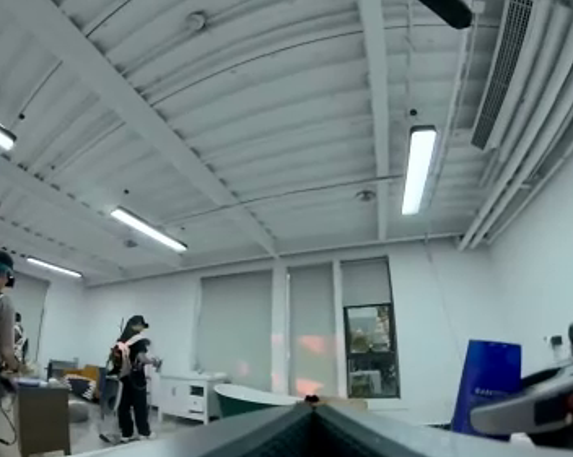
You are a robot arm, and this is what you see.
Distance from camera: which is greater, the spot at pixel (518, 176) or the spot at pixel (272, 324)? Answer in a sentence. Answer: Of the spot at pixel (518, 176) and the spot at pixel (272, 324), the one with the larger depth is the spot at pixel (272, 324).
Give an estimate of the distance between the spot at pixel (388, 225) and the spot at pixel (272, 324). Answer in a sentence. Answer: Between the spot at pixel (388, 225) and the spot at pixel (272, 324), the distance is 2.30m.
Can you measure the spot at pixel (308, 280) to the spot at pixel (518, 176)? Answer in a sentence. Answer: The distance from the spot at pixel (308, 280) to the spot at pixel (518, 176) is 3.11m.
